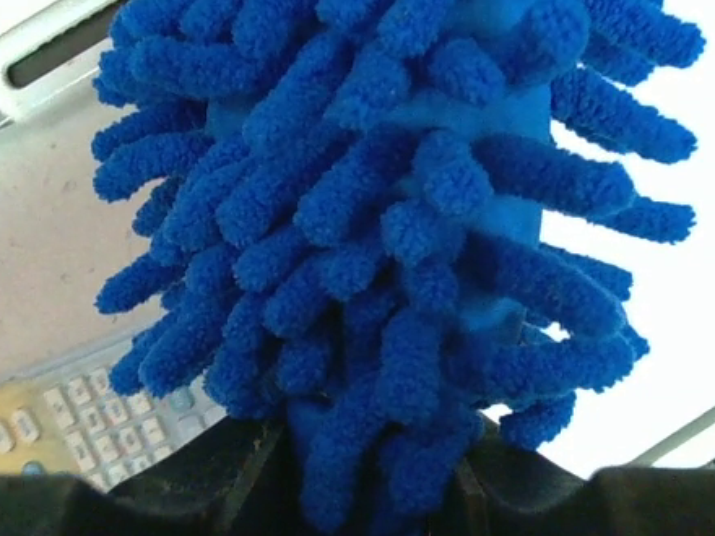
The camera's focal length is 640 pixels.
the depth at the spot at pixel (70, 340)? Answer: ~8.9 in.
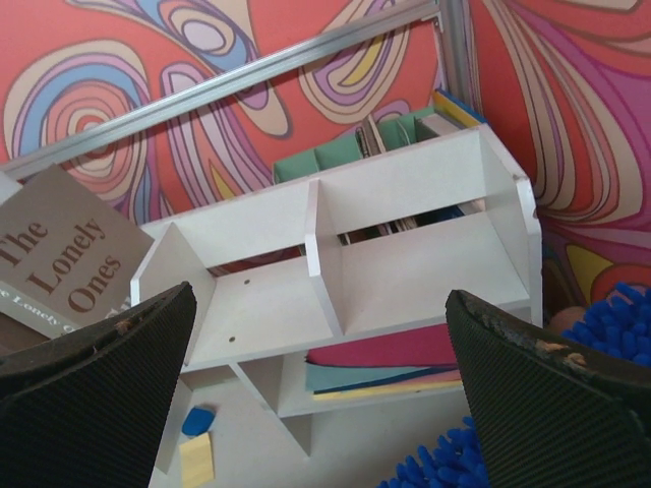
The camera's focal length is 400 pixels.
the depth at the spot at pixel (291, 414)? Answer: ~20.3 in.
